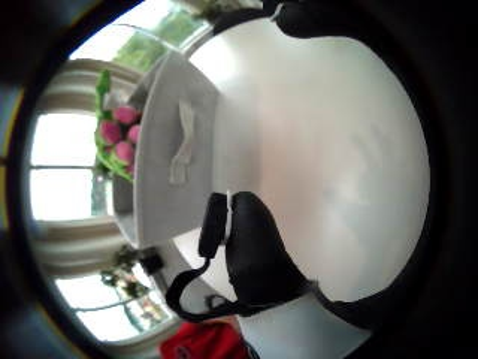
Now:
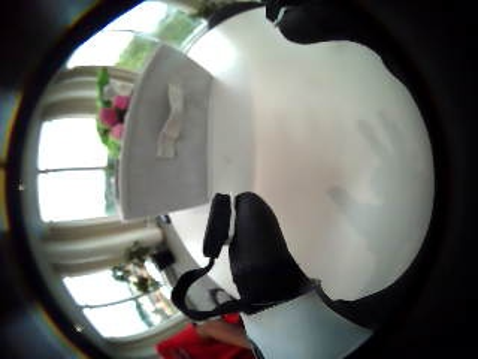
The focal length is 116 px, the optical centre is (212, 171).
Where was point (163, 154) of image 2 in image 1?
[175, 180]
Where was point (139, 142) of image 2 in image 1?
[152, 171]
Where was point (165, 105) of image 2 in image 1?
[176, 127]
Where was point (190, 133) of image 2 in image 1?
[198, 155]
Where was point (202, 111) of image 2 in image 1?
[209, 130]
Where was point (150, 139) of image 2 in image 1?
[162, 166]
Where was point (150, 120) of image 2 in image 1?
[162, 145]
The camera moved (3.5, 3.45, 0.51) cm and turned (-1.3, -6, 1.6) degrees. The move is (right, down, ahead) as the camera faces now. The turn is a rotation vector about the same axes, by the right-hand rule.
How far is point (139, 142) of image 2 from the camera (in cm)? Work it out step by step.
In image 1: (152, 171)
Lens distortion: too large to triangulate
Estimated depth ≈ 12.8 cm
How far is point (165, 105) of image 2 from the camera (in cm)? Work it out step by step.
In image 1: (176, 127)
Lens distortion: too large to triangulate
Estimated depth ≈ 15.2 cm
